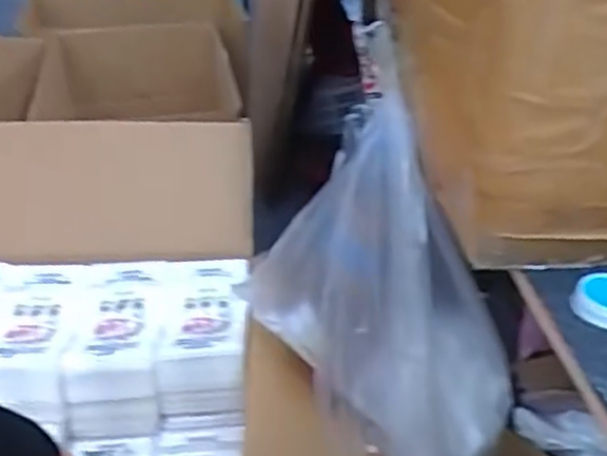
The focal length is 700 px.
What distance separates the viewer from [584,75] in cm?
56.8

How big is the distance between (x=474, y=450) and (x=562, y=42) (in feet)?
1.677

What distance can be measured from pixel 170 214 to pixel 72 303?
205 mm

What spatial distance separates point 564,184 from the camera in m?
0.616

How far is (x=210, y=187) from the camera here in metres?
1.125

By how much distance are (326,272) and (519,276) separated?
30.5 cm

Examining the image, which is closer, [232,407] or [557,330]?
[557,330]

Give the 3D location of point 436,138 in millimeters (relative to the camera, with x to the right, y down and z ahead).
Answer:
(141, -94, 736)

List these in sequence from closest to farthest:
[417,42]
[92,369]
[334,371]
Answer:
1. [417,42]
2. [334,371]
3. [92,369]

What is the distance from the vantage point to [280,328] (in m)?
0.959

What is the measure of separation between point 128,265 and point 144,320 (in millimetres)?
111

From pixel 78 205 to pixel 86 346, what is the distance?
0.268 m

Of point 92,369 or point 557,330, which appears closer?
point 557,330

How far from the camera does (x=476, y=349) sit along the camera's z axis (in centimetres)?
87.1

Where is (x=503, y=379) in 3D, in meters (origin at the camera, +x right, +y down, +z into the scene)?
(0.251, 0.189, 0.880)

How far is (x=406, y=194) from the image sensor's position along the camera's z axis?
30.22 inches

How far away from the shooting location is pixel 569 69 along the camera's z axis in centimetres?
57.4

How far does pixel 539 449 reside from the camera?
97.9 cm

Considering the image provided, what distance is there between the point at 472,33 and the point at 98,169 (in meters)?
0.748

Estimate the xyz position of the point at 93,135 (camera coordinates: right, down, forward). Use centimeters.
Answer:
(-35.6, -15.7, 120.6)

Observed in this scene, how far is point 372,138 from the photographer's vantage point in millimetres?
798

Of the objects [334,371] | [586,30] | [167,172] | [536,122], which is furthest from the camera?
[167,172]

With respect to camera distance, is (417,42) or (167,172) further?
(167,172)
